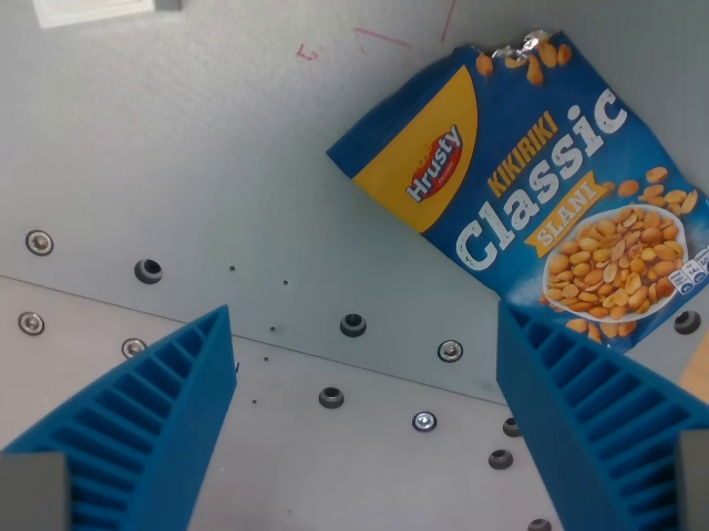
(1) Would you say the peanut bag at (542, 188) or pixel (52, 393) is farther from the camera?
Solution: pixel (52, 393)
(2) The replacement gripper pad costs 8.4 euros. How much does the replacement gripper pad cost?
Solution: It costs 8.4 euros.
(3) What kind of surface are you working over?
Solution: A grey, metal-looking surface with holes and screws
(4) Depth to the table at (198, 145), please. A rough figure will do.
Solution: 41 cm
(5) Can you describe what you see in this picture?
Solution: A blue and yellow bag of Hrusty Kikiriki Classic peanuts lies on a grey surface with screws and holes, with two blue ribbed gripper fingers reaching in from the bottom.
